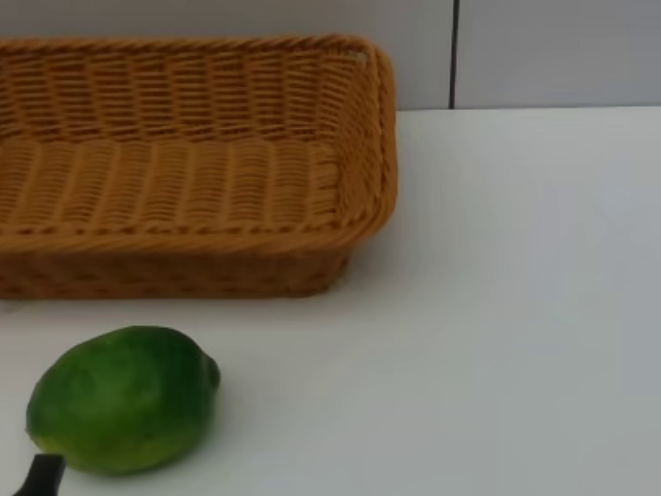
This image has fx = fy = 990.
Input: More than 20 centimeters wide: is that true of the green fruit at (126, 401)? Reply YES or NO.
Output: NO.
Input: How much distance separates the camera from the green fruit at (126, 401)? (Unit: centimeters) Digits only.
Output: 44.2
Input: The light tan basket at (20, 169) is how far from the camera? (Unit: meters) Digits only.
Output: 0.645
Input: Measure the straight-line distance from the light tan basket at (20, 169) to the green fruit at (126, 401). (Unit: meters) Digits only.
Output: 0.275
